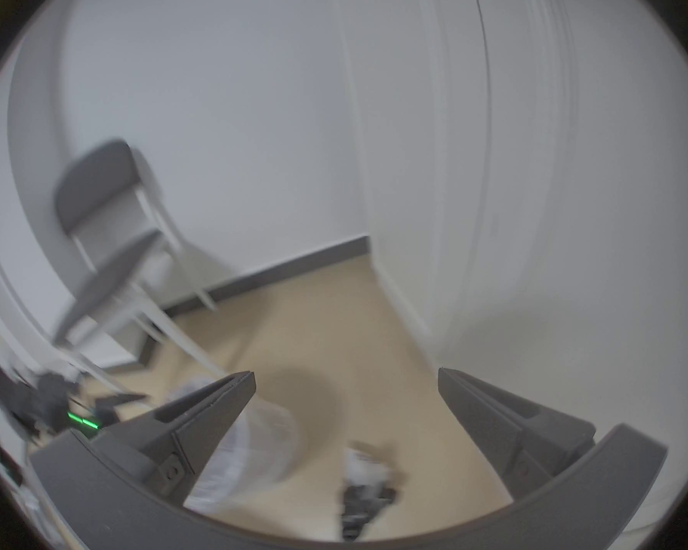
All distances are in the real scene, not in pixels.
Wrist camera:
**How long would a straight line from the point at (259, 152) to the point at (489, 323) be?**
About 73.2 centimetres

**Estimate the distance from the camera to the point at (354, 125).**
About 39.8 centimetres

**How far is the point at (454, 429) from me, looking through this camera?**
About 35.0 centimetres

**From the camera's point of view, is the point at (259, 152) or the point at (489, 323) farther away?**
The point at (259, 152)

